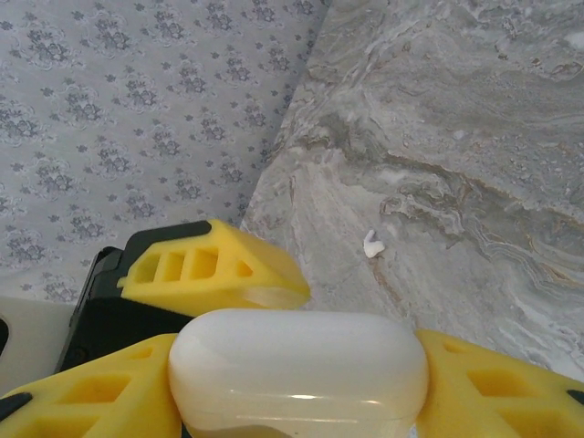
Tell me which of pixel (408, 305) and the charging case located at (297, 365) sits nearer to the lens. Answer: the charging case located at (297, 365)
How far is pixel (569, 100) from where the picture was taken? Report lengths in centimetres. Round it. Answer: 28 cm
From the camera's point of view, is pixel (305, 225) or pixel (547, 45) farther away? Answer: pixel (305, 225)
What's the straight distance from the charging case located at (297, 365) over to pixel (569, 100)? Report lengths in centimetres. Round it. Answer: 33 cm
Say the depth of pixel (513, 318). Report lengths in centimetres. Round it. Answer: 27 cm
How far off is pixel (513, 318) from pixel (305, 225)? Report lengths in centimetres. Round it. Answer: 28 cm
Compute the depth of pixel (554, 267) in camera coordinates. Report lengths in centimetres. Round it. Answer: 26 cm
